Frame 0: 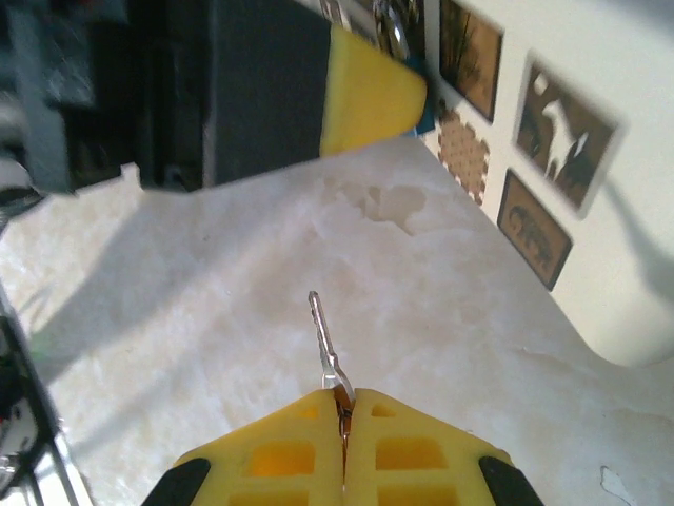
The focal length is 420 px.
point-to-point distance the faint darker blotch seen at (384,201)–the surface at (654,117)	0.184 m
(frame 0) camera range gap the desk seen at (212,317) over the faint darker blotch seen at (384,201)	0.042 m
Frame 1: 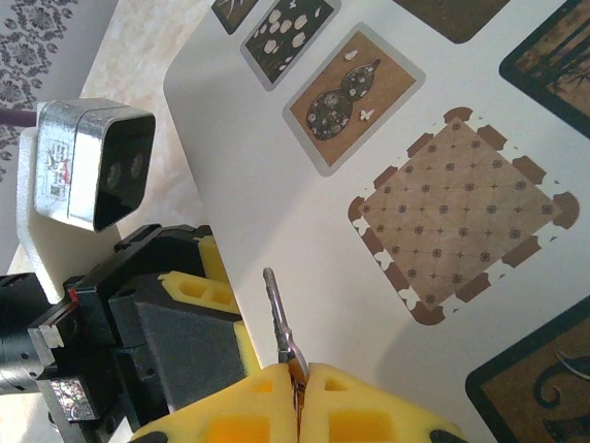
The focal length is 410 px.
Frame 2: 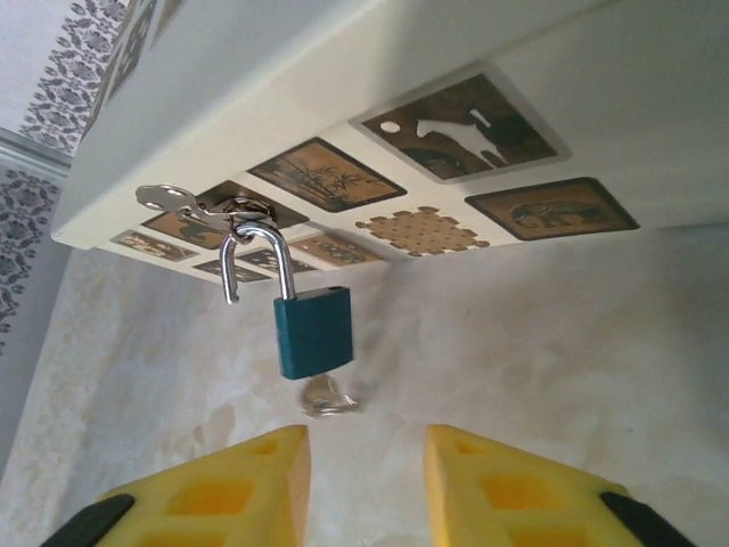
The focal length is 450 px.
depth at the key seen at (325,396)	0.153 m
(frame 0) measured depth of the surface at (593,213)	0.086 m
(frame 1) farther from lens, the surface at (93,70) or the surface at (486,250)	the surface at (93,70)
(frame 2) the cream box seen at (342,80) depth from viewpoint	0.069 m
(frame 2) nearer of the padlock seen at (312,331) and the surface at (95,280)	the padlock seen at (312,331)
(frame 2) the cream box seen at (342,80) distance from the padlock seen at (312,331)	0.078 m
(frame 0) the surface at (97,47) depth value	0.093 m
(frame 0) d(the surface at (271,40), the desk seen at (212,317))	0.216 m
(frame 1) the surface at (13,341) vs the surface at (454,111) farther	the surface at (13,341)
